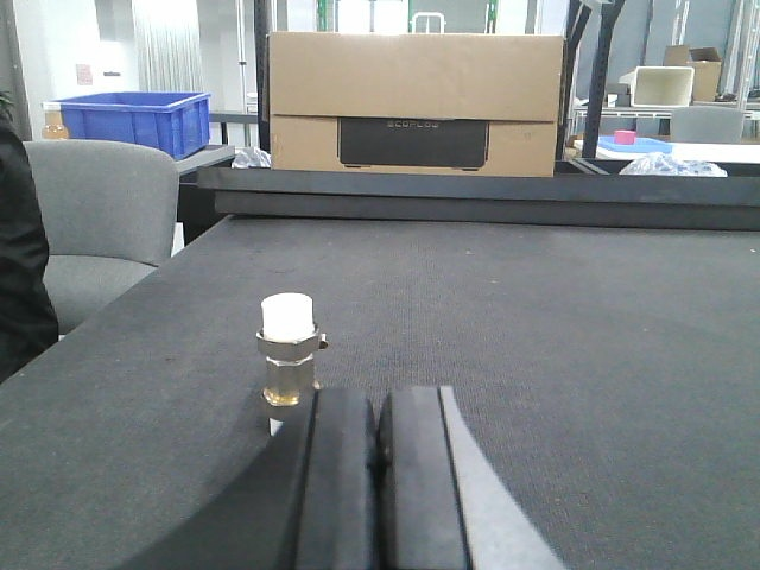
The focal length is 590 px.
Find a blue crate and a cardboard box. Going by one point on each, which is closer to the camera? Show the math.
Blue crate: pixel (130, 118), depth ≈ 137.0 cm
Cardboard box: pixel (415, 101), depth ≈ 87.3 cm
Comparison: 87.3 < 137.0
Answer: cardboard box
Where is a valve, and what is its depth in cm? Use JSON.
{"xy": [291, 352], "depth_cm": 34.6}
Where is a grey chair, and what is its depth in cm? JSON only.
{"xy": [101, 225], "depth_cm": 107.1}
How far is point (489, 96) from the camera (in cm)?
86.9
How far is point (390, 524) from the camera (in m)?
0.073
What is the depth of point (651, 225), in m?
0.923
